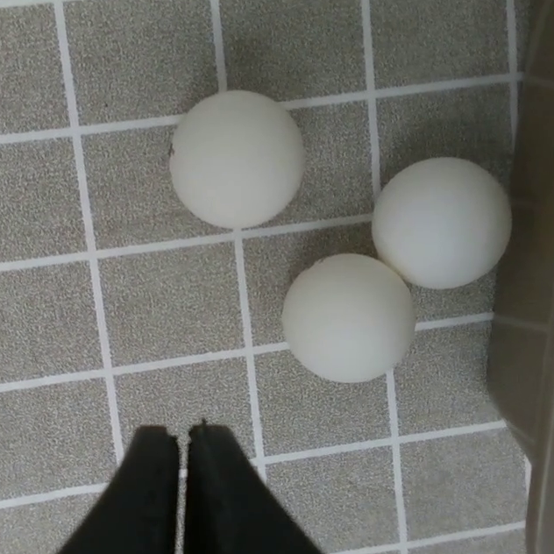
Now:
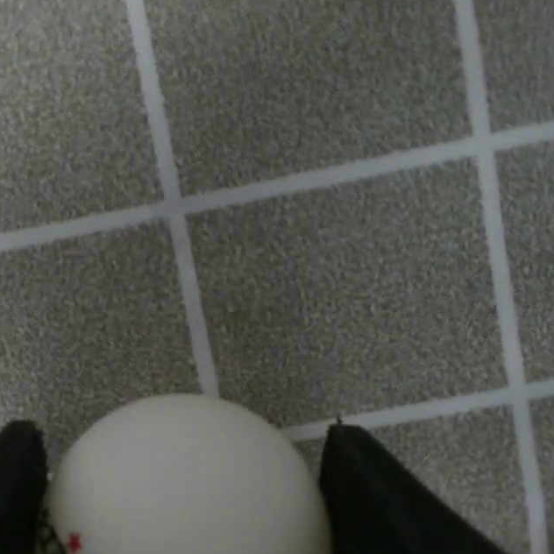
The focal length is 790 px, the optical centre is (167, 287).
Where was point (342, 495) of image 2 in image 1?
on the gripper
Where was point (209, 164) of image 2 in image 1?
out of view
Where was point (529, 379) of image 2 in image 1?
[376, 87]
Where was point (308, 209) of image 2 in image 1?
out of view
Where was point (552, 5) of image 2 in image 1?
out of view
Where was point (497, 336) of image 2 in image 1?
[363, 63]
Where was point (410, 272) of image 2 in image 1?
[324, 26]
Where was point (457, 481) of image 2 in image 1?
[339, 138]
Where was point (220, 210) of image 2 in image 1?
out of view
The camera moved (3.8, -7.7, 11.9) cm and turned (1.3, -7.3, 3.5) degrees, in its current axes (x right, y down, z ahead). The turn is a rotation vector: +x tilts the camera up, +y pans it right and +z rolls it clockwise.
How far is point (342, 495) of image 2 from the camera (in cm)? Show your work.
In image 1: it moves with the camera, so can't triangulate
Estimated depth ≈ 10.4 cm
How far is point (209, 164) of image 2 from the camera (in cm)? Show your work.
In image 1: out of view, so can't triangulate
Estimated depth ≈ 12.0 cm
